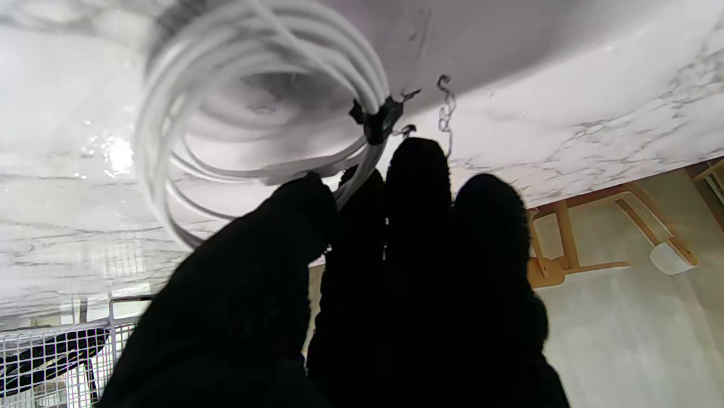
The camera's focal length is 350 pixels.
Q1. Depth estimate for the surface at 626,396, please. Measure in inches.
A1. Around 20.9 inches

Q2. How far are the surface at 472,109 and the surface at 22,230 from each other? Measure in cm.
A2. Around 19.0 centimeters

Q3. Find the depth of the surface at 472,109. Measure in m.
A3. Around 0.129 meters

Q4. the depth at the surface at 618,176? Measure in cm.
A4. Around 34.3 centimeters

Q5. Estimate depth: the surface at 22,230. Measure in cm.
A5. Around 14.2 centimeters

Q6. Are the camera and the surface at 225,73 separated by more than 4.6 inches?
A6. No

